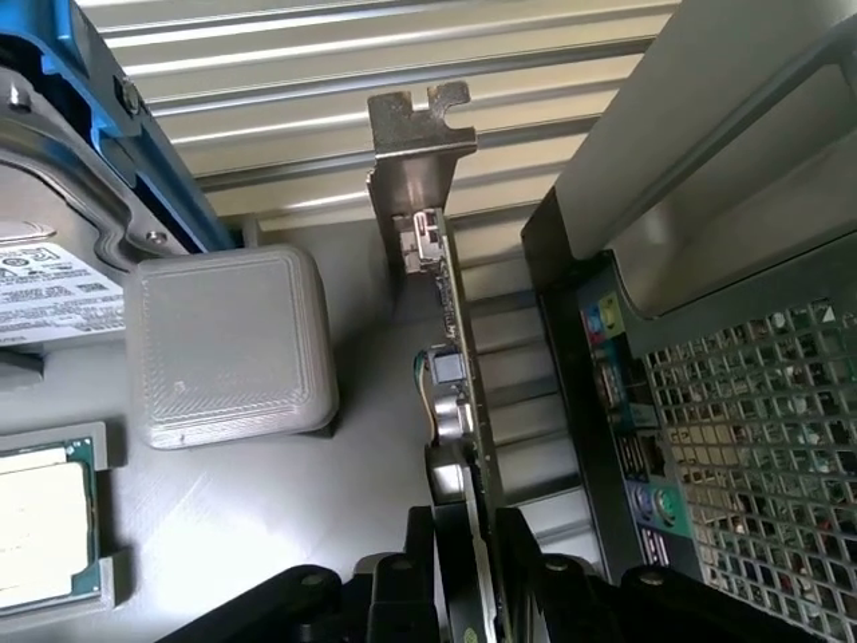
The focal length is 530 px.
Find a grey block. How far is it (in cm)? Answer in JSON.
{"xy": [229, 342], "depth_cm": 7.8}
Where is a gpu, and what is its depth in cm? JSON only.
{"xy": [455, 403], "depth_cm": 14.0}
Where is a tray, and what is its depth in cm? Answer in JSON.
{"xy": [40, 524], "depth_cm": 18.1}
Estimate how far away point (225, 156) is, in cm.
23.9
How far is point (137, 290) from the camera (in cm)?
8.1
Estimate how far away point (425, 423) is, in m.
0.215
